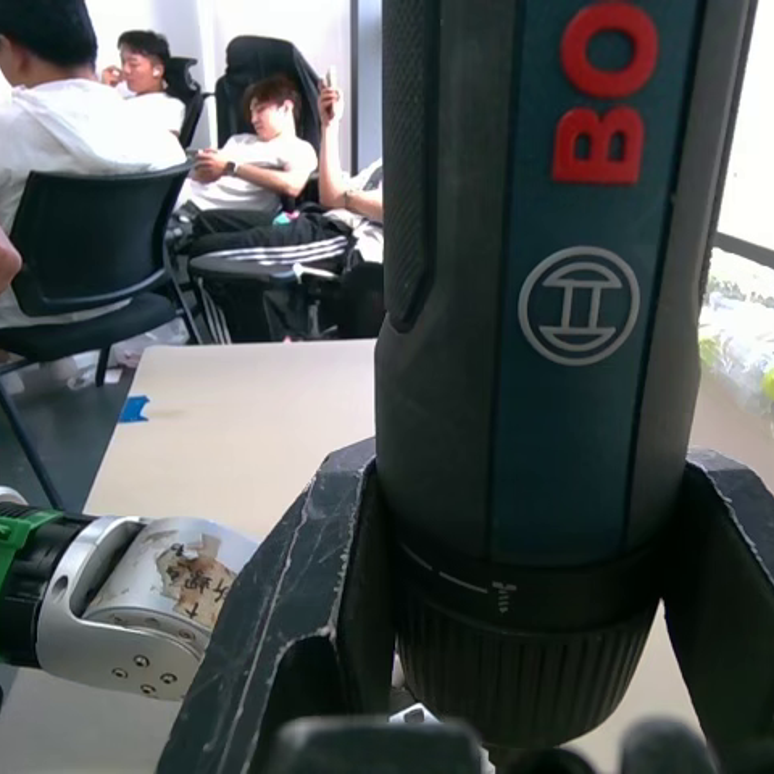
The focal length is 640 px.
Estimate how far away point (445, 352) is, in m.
0.06
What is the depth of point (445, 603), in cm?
7.5
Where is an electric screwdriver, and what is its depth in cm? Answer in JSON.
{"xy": [560, 129], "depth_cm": 5.6}
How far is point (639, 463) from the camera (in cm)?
6.7
